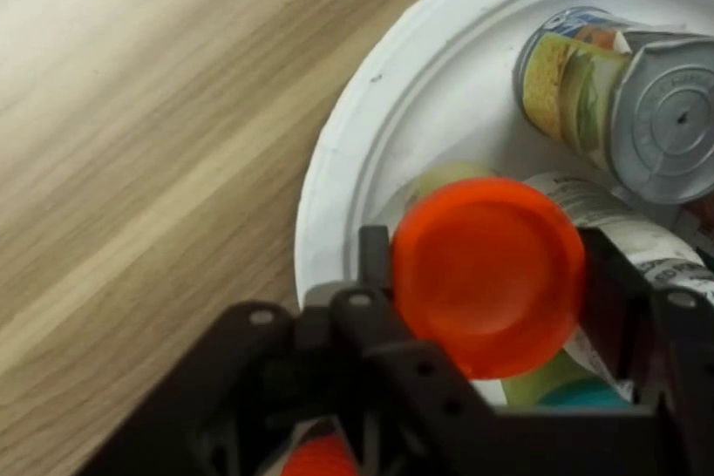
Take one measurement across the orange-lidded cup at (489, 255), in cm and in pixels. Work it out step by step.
Actual size ≈ 5.2 cm
Edges: (489, 171), (489, 380)
Size in pixels = 380 - 171 = 209 px
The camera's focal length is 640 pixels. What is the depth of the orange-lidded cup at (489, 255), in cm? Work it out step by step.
Distance from the camera = focal length × actual size / size in pixels = 640 × 5.2 / 209 = 15.9 cm
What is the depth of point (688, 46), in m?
0.157
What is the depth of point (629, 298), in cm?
13.1
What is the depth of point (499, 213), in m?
0.156
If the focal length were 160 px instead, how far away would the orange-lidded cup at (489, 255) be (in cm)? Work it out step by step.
Distance from the camera = focal length × actual size / size in pixels = 160 × 5.2 / 209 = 4.0 cm
